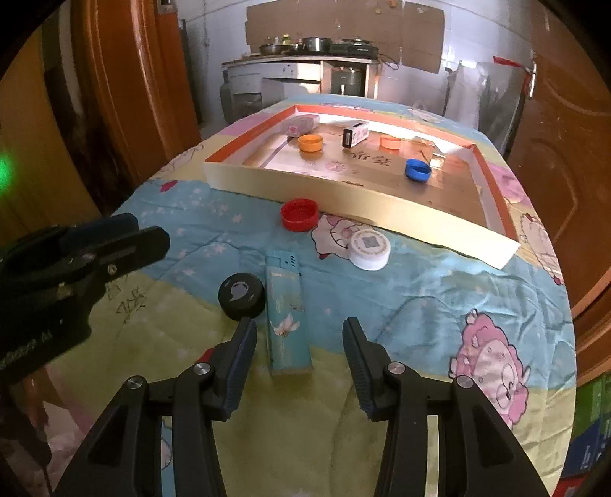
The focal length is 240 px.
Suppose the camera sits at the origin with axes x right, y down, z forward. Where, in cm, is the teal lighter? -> [-0.7, 3.7, 12.1]
